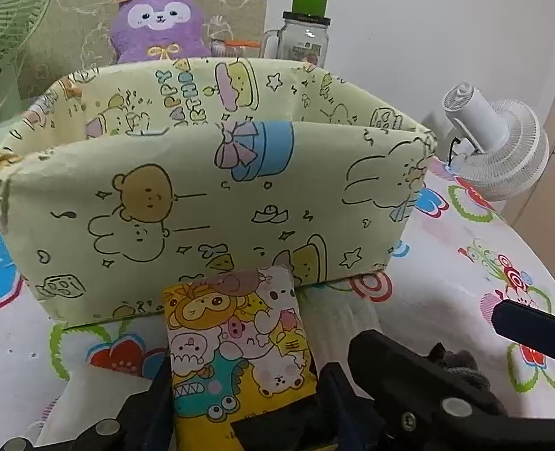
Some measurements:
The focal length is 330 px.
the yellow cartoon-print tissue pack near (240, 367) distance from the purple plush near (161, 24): 458 mm.
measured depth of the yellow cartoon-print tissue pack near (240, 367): 95 mm.
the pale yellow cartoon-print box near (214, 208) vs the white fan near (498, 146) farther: The white fan.
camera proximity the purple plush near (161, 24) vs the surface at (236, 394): The surface at (236, 394).
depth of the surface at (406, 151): 136 mm.
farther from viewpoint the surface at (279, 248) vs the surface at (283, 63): The surface at (283, 63).
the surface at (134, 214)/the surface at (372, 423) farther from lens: The surface at (134, 214).
